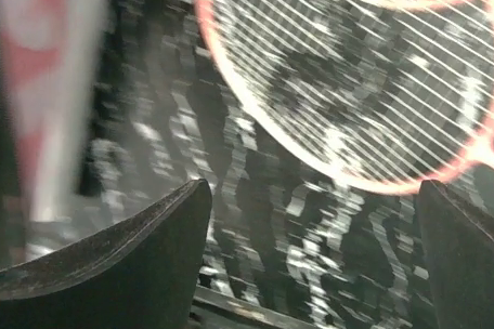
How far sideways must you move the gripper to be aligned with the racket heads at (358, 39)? Around 1.1 in to the right.
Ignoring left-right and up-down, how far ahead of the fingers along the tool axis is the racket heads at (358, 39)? It's 7.1 in.
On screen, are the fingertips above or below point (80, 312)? The fingertips appear above point (80, 312) in the picture.
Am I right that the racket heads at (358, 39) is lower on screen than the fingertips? No.
